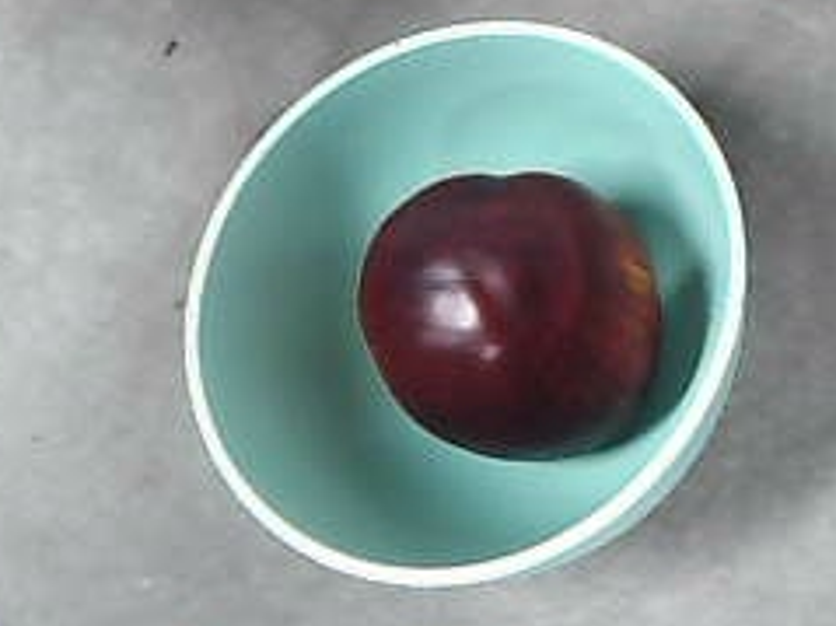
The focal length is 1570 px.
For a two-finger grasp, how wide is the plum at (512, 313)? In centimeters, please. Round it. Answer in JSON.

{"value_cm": 6}

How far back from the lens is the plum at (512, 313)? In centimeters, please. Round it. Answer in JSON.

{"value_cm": 30}

